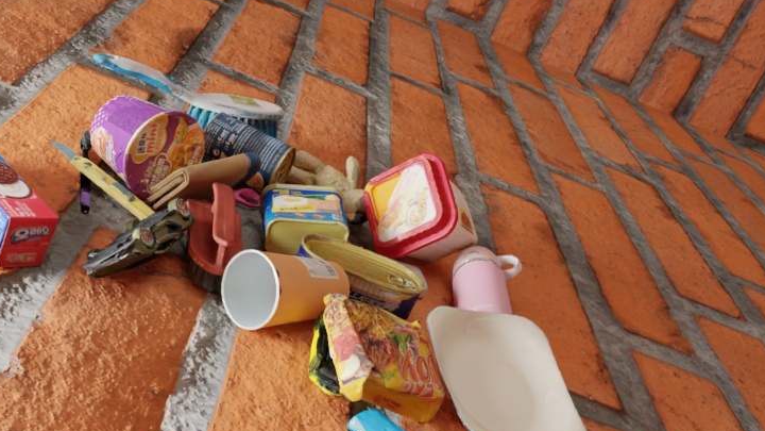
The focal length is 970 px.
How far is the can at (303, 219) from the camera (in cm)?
114.7
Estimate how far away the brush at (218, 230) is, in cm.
103.4
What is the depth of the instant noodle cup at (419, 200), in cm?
123.0
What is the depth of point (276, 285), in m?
0.954
